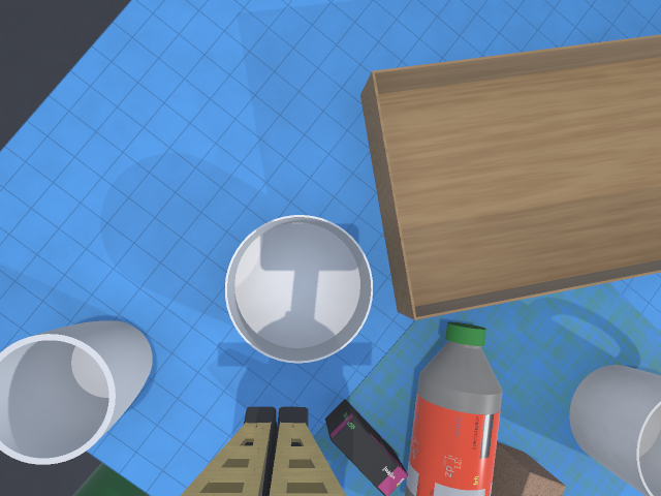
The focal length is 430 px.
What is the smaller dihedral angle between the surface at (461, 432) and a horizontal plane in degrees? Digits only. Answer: 16
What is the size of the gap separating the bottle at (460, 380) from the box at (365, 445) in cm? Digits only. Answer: 0.5
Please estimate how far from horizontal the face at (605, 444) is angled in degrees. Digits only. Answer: 88
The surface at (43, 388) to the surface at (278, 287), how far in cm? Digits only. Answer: 18.0
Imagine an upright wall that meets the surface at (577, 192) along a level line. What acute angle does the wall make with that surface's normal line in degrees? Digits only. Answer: 0
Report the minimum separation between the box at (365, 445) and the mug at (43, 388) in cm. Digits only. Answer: 14.3
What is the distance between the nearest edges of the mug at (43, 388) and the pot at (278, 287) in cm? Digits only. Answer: 7.0
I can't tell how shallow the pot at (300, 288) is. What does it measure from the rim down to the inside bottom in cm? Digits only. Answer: 3.8
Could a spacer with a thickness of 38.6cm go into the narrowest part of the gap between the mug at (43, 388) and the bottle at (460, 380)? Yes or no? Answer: no
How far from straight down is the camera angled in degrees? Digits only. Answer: 6
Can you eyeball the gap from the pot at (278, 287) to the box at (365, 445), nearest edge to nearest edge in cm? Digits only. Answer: 4.9
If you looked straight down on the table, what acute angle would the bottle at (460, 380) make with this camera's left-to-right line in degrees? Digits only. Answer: 83
